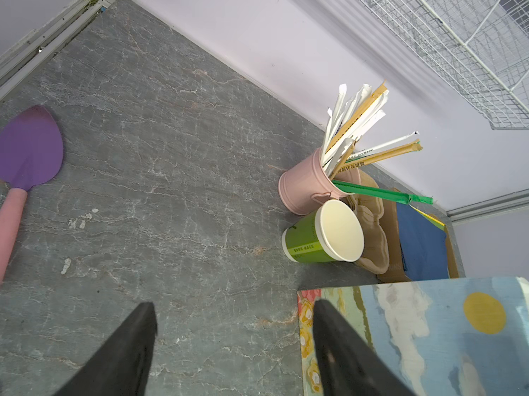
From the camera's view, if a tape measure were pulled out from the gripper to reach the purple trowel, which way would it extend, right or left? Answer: Left
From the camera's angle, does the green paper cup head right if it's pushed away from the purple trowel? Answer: Yes
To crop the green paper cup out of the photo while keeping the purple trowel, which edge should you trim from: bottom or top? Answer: Bottom
